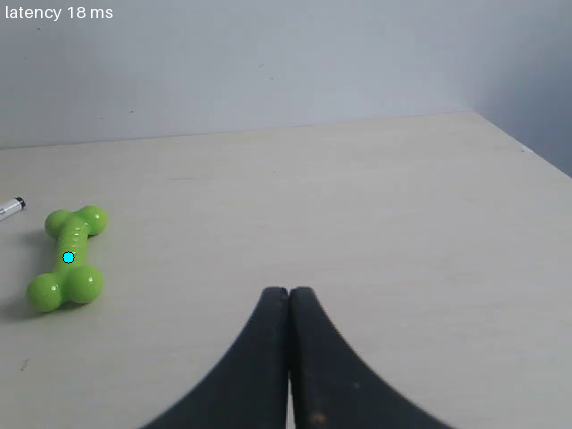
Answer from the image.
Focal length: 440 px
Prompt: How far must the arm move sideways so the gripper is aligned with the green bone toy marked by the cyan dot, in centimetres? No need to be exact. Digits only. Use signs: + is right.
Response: -19

